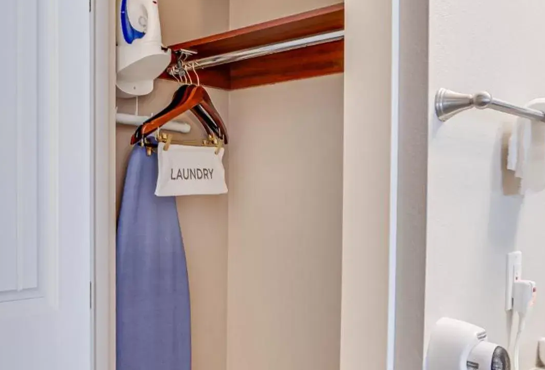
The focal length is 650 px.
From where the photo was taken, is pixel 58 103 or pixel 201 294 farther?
pixel 201 294

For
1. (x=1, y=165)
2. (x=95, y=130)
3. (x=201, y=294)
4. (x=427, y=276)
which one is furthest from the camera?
(x=201, y=294)

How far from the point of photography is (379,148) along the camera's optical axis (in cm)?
119

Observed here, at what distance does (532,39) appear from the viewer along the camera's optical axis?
1556mm

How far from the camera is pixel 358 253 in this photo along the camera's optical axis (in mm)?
1212

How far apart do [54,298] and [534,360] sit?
1.16 meters

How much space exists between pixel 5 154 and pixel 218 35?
0.73m

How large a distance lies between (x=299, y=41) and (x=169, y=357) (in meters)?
0.99

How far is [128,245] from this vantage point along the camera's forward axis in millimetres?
1811

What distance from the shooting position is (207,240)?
6.99 feet

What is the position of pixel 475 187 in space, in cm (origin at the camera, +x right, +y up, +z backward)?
(40, -1, -132)

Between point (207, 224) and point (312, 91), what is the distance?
1.78 ft

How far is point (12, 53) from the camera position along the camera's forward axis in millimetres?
1393

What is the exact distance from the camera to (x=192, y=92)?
1952 mm

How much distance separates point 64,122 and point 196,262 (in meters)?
0.75

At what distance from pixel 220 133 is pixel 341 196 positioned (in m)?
0.43

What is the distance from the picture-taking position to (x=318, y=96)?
201cm

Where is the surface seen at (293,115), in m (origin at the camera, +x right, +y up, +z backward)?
(0.06, 0.21, -2.06)

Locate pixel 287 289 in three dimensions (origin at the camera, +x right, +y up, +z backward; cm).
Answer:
(5, -33, -204)

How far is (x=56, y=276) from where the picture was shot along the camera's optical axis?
1.47 meters

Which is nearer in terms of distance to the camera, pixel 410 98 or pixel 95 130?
pixel 410 98

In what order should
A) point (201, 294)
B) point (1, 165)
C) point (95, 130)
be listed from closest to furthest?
point (1, 165)
point (95, 130)
point (201, 294)

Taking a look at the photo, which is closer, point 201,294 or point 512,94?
point 512,94
